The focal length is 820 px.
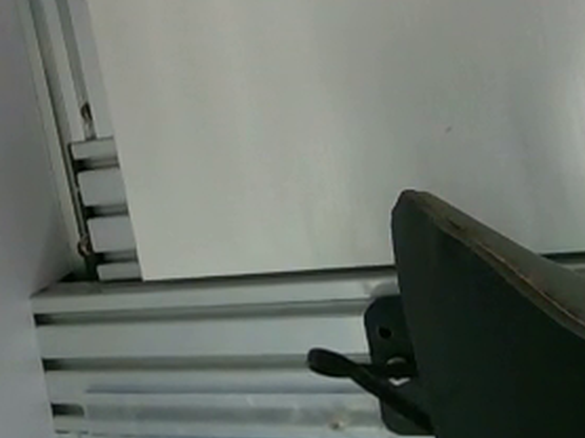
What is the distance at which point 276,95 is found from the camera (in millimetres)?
430

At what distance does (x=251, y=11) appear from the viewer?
0.421 m

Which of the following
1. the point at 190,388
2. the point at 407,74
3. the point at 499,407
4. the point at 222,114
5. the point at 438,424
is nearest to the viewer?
the point at 499,407

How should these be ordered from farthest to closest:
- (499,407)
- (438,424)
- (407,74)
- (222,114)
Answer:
(222,114)
(407,74)
(438,424)
(499,407)

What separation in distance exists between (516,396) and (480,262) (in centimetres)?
1.7

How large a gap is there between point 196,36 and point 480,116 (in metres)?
0.150

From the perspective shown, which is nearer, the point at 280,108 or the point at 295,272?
the point at 280,108

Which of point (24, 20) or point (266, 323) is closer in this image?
point (266, 323)

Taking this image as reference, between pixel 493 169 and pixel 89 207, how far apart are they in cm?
24.3

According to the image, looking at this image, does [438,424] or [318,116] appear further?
[318,116]

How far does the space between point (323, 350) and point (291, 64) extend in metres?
0.143

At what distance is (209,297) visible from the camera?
0.473m

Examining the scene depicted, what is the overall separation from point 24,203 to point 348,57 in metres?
0.233

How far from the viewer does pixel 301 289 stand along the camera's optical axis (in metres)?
0.455

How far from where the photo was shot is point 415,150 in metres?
0.417

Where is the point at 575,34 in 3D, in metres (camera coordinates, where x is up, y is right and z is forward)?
(0.083, 0.125, 0.383)

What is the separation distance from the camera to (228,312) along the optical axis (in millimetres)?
477

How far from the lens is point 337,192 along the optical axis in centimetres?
43.5

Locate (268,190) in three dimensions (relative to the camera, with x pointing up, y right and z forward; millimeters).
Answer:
(16, -14, 446)

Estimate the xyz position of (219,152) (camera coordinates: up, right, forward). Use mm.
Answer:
(36, -40, 448)

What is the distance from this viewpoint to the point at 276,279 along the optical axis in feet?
1.514

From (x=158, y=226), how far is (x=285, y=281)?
78mm

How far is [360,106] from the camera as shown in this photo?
419 millimetres
